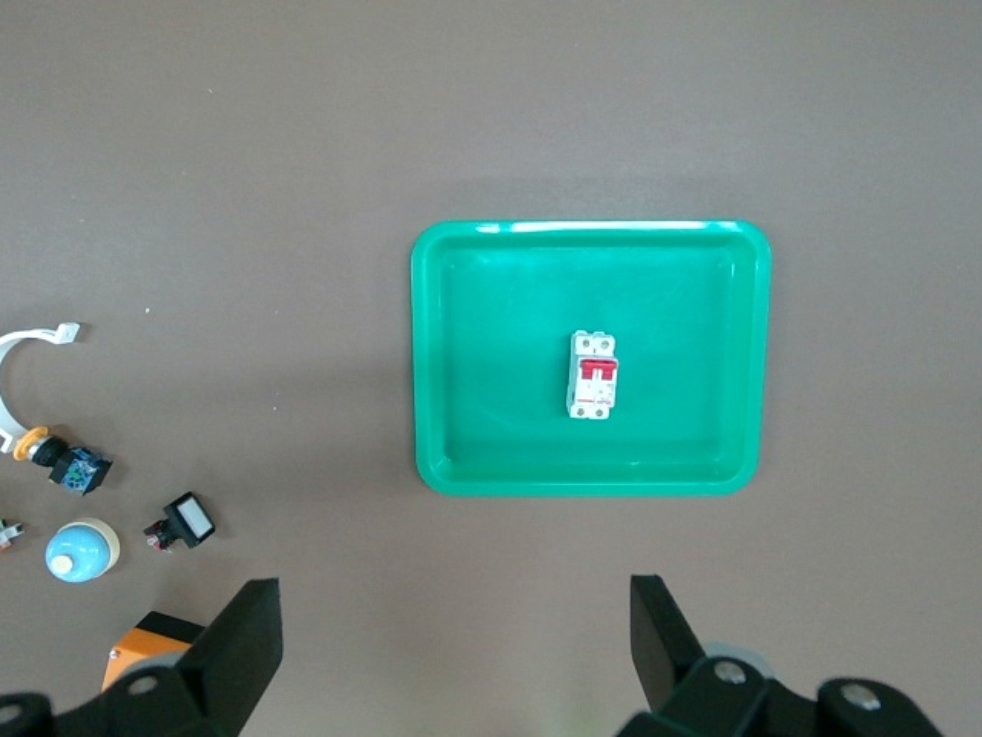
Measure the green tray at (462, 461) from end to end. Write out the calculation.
Actual span ≈ 33.6 cm
Edge pixels: (412, 360), (765, 358)
Span in the image = √((765 − 412)² + (360 − 358)²) = 353 px
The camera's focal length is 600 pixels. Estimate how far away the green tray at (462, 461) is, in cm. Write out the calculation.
Distance = focal length × actual span ÷ span in the image = 600 × 33.6 ÷ 353 = 57.1 cm
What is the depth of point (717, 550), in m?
0.61
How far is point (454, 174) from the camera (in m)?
0.56
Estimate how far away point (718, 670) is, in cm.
10.4
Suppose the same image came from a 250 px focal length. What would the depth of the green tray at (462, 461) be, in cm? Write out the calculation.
Distance = focal length × actual span ÷ span in the image = 250 × 33.6 ÷ 353 = 23.8 cm
